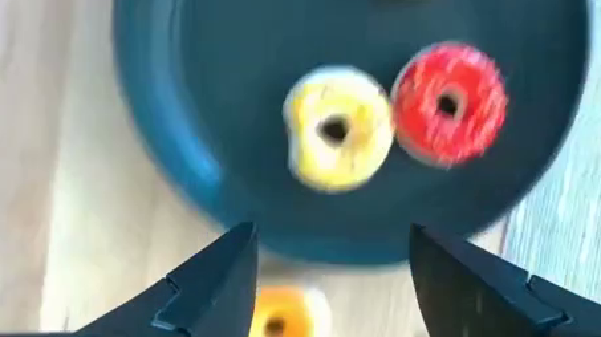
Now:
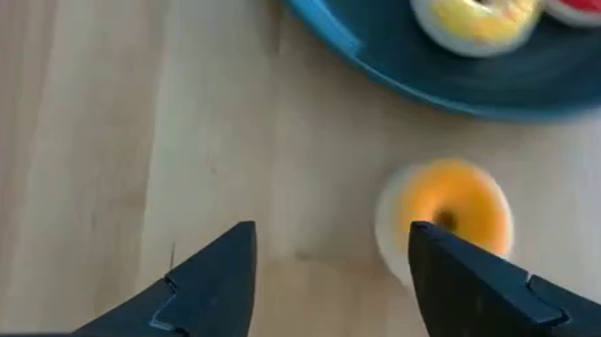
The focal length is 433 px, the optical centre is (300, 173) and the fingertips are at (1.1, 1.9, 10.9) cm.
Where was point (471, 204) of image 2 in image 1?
[294, 317]
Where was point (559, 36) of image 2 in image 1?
[405, 174]
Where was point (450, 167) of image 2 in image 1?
[282, 288]
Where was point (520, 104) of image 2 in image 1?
[353, 241]
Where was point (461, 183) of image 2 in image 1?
[288, 301]
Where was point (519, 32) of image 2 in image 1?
[365, 173]
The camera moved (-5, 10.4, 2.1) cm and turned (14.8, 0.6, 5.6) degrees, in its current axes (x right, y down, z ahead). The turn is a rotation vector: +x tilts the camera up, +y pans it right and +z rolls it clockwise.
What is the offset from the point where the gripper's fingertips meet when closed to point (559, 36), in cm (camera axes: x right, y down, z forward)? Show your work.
Match in image 1: (405, 174)
Lens distortion: small
With the camera's turn undone = (405, 174) rotated by (-14.8, -0.6, -5.6) degrees = (409, 278)
Disparity in y = 278 − 36 = 242 px
Pixels from centre = 278 − 173 = 105 px
Depth = (focal length × move down − pixels from centre × move ahead) / disparity = (433 × 10.4 − 105 × 2.1) / 242 = (4503.2 − 220.5) / 242 = 4282.7 / 242 = 17.7 cm
Right of the camera ≈ 10.7 cm
Down from the camera ≈ -5.7 cm
Offset = (right, down, depth) − fingertips = (10.7, -5.7, 17.7) − (1.1, 1.9, 10.9) = (9.6, -7.6, 6.8) cm
Would the fingertips close on that exact spot? no
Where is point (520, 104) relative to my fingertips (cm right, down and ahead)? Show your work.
Match in image 1: (353, 241)
Lens distortion: small
With the camera's turn undone = (353, 241) rotated by (-14.8, -0.6, -5.6) degrees = (365, 357)
Disparity in y = 357 − 104 = 253 px
Pixels from centre = 357 − 173 = 184 px
Depth = (focal length × move down − pixels from centre × move ahead) / disparity = (433 × 10.4 − 184 × 2.1) / 253 = (4503.2 − 386.4) / 253 = 4116.8 / 253 = 16.3 cm
Right of the camera = (x − centre x) × depth / focal length = (520 − 300) × 16.3 / 433 = 8.3 cm
Down from the camera = (y − centre y) × depth / focal length = (104 − 173) × 16.3 / 433 = -2.6 cm
Offset = (right, down, depth) − fingertips = (8.3, -2.6, 16.3) − (1.1, 1.9, 10.9) = (7.2, -4.5, 5.4) cm
Would the fingertips close on that exact spot? no
